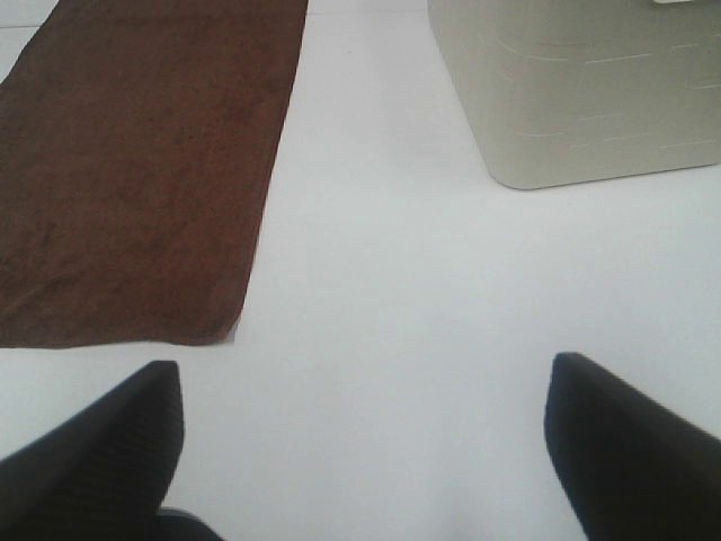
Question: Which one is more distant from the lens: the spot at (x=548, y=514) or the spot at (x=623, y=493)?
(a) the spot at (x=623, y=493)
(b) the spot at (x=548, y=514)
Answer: (b) the spot at (x=548, y=514)

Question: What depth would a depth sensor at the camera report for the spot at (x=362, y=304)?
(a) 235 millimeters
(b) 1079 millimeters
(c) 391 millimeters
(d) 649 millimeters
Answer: (c) 391 millimeters

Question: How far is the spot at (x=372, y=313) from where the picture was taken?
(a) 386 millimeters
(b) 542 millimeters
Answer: (a) 386 millimeters

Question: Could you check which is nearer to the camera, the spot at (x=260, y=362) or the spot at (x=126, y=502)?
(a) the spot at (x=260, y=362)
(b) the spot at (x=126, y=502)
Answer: (b) the spot at (x=126, y=502)

